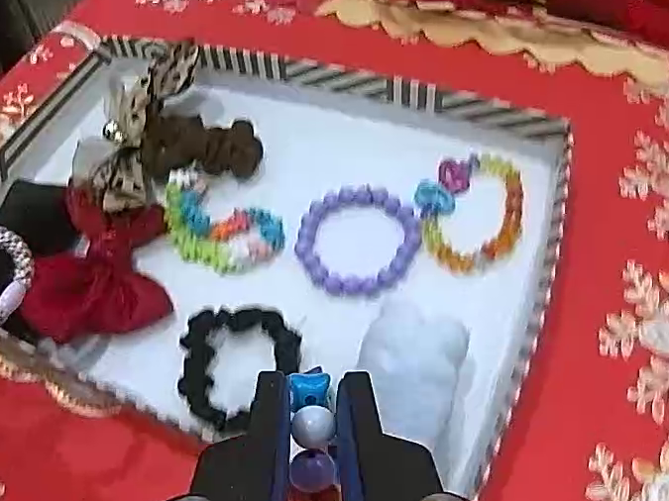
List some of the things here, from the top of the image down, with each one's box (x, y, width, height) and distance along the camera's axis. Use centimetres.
1. brown scrunchie: [140, 114, 124, 68]; 36.4 cm
2. purple beaded bracelet: [295, 185, 126, 111]; 30.3 cm
3. light blue fluffy object: [356, 297, 113, 180]; 23.9 cm
4. black scrunchie: [177, 307, 124, 126]; 27.6 cm

